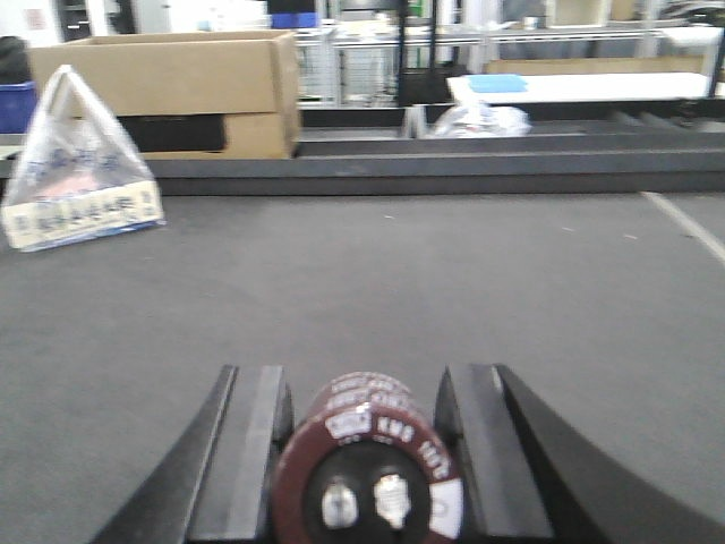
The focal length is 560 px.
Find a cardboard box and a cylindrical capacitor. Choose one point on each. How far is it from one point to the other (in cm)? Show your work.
Cardboard box: at (238, 76), depth ≈ 98.7 cm
Cylindrical capacitor: at (366, 475), depth ≈ 8.5 cm
Gap across the image ≈ 40.8 cm
Depth gap = 98.7 - 8.5 = 90.2 cm
Distance = sqrt(gap across the image^2 + depth gap^2) = sqrt(40.8^2 + 90.2^2) = 99.0 cm
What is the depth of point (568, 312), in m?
0.685
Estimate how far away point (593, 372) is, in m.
0.583
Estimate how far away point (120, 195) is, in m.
0.898
